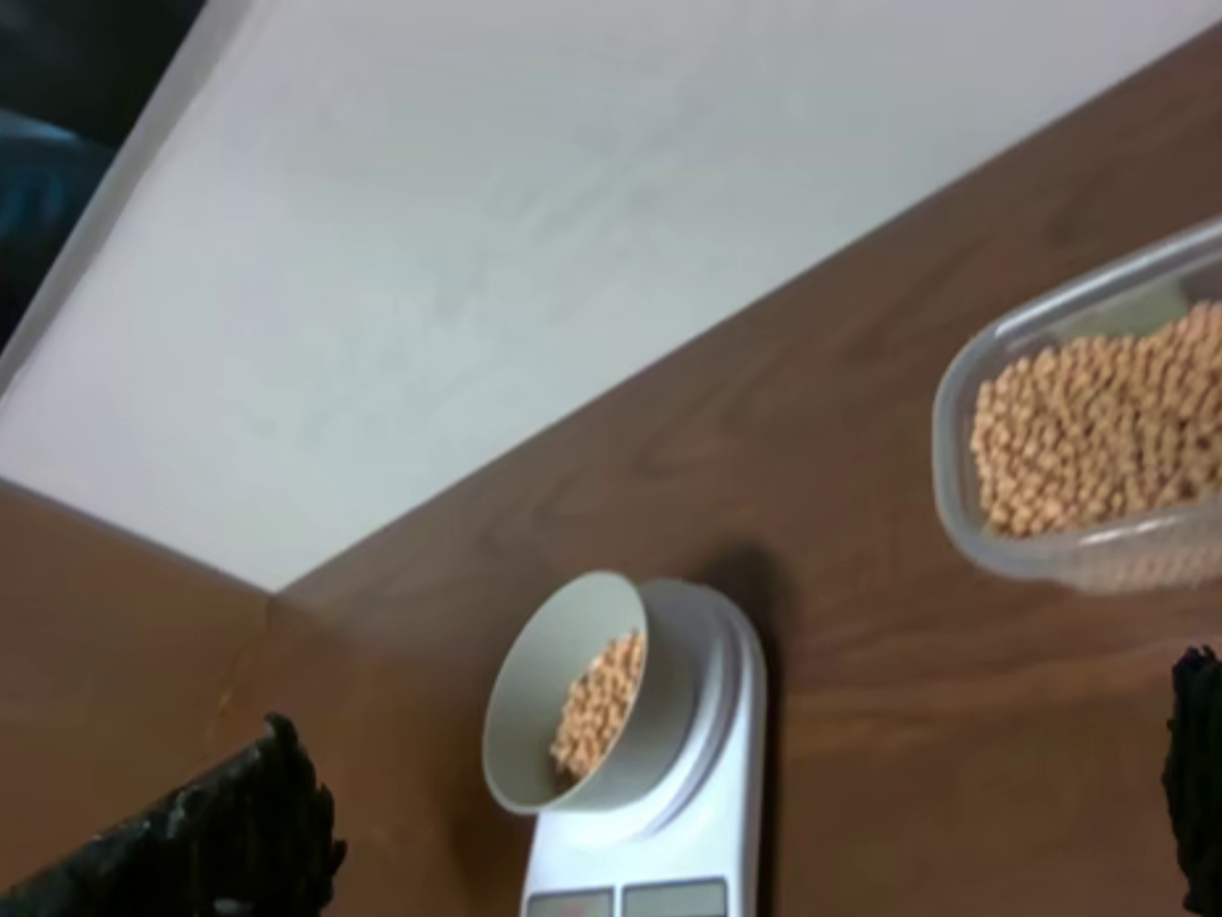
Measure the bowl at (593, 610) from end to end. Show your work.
Actual span ≈ 11.8 cm
Edges: (588, 575), (588, 810)
Span in pixels = 810 − 575 = 235 px
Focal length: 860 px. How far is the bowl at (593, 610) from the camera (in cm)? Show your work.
Depth = focal length × actual span ÷ span in pixels = 860 × 11.8 ÷ 235 = 43.2 cm
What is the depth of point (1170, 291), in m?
0.316
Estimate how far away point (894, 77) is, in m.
0.492
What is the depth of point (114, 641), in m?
0.972
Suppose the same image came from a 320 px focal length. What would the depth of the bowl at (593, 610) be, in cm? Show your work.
Depth = focal length × actual span ÷ span in pixels = 320 × 11.8 ÷ 235 = 16.1 cm
